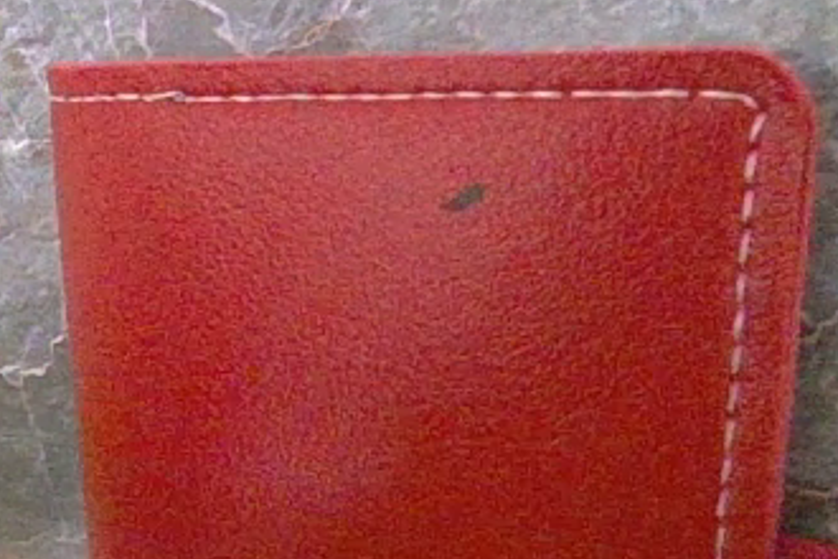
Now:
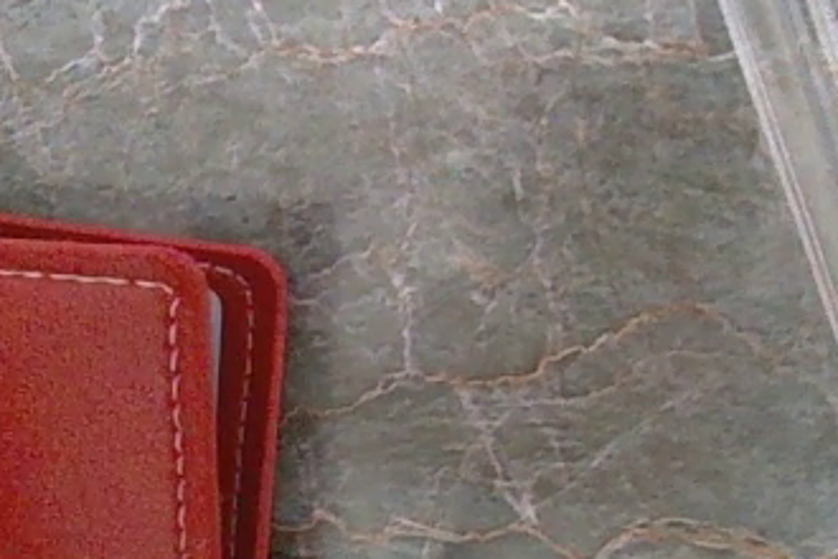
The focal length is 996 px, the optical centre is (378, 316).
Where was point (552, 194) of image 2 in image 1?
out of view
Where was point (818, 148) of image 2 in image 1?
out of view
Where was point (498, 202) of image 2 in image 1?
out of view
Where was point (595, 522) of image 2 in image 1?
out of view
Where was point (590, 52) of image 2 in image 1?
out of view
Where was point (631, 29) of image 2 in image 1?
out of view
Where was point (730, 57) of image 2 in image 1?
out of view
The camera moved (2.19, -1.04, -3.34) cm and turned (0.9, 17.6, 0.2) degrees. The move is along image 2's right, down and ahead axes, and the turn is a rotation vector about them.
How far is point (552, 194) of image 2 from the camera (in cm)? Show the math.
In image 1: out of view, so can't triangulate
Depth ≈ 11.2 cm
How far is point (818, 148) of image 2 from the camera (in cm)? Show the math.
In image 1: out of view, so can't triangulate
Depth ≈ 10.4 cm
